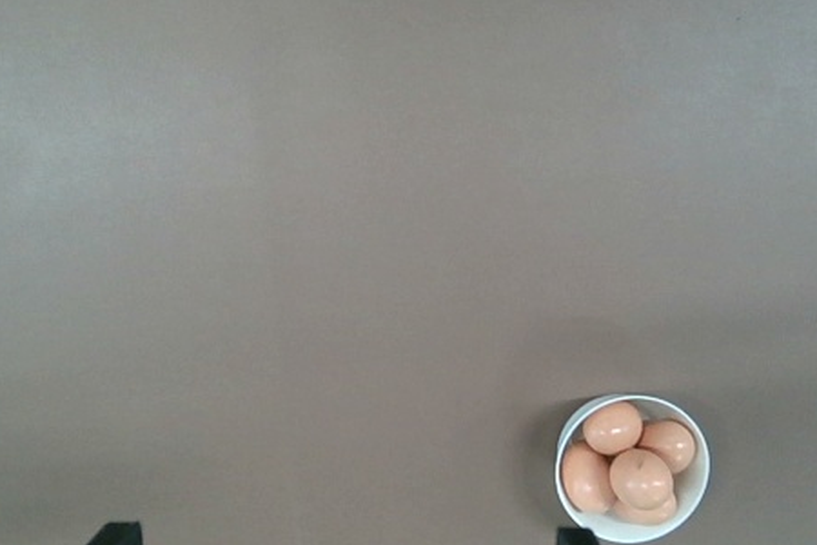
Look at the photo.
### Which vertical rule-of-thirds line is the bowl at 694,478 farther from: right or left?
left

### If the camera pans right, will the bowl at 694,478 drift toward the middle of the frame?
yes

